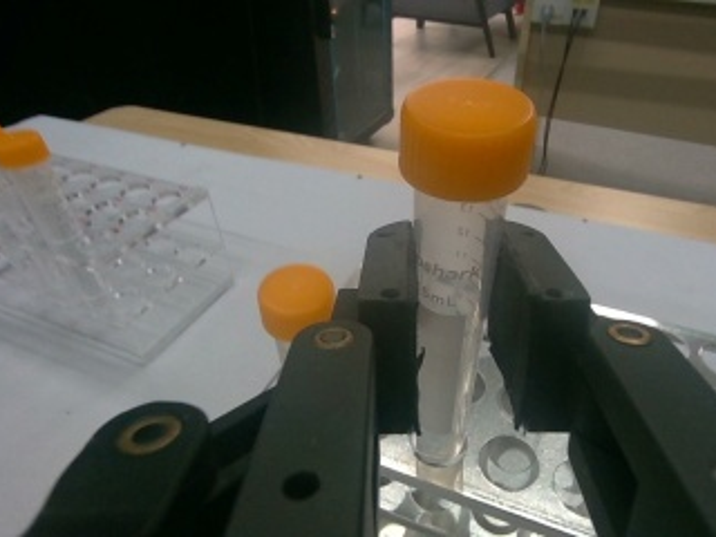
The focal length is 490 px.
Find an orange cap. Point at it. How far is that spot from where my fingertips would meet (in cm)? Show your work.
Where the fingertips would meet: at (456, 305), depth ≈ 11.2 cm
Orange cap: at (468, 117), depth ≈ 6.4 cm
Forward = object depth − fingertip depth = 6.4 − 11.2 = -4.8 cm
Right of the fingertips ≈ -0.2 cm
Down from the fingertips ≈ -2.8 cm
Distance = √(forward² + right² + down²) = √((-4.8)² + (-0.2)² + (-2.8)²) = 5.6 cm
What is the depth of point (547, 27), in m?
1.34
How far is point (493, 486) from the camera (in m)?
0.14
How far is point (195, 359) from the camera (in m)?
0.28
